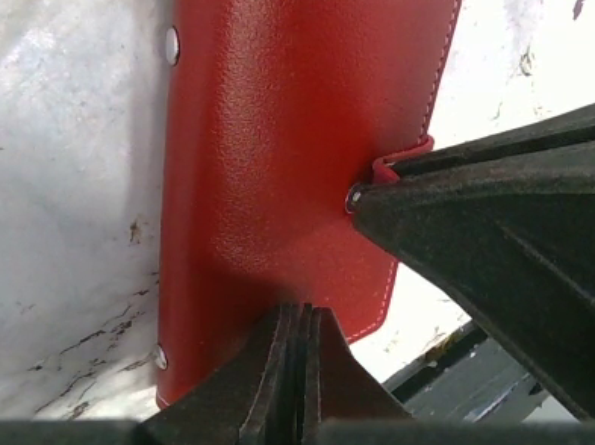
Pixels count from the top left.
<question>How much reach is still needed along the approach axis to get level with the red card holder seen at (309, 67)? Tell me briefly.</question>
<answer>22 millimeters in the pointing direction.</answer>
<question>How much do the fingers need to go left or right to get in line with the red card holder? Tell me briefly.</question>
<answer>Roughly 3 millimeters to the right.</answer>
